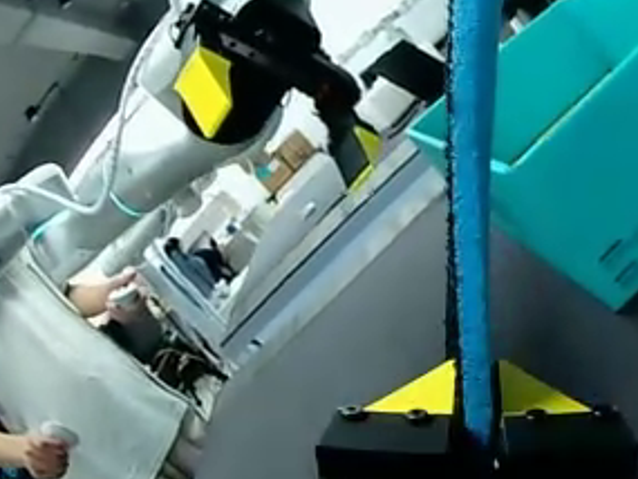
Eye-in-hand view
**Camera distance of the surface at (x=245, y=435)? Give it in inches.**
27.4 in

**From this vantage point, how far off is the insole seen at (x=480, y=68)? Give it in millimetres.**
67 mm

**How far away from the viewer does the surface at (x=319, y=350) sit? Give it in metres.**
0.700 m

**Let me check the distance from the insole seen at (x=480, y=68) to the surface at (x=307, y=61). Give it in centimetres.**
25.8 cm

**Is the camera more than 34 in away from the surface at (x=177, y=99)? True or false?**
False

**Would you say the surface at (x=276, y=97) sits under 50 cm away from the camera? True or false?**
True

